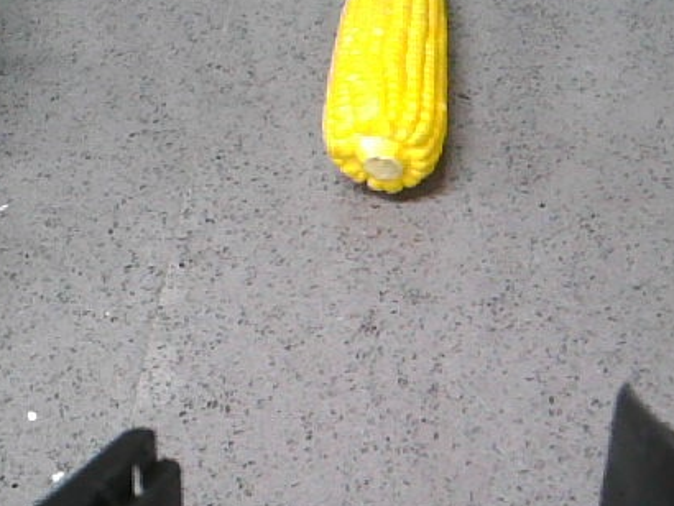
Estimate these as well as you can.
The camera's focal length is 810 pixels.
fingertips → the corn ... 0.228 m.
